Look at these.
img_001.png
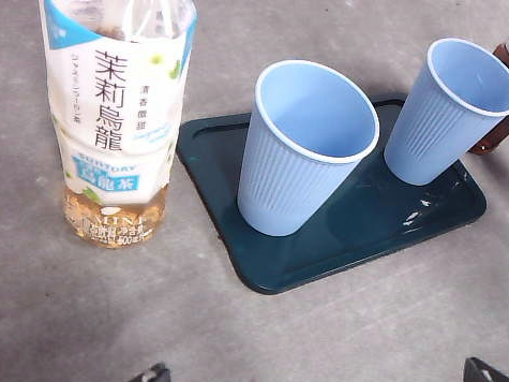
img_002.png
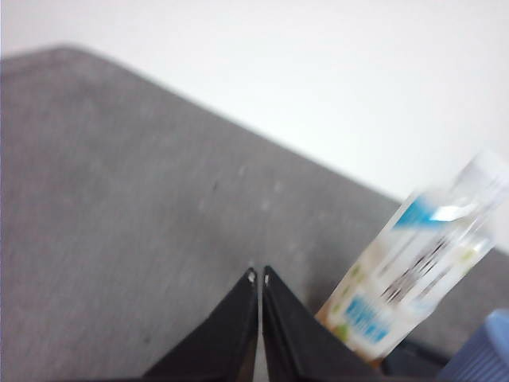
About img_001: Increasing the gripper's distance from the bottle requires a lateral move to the right.
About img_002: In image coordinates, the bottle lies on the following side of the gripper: right.
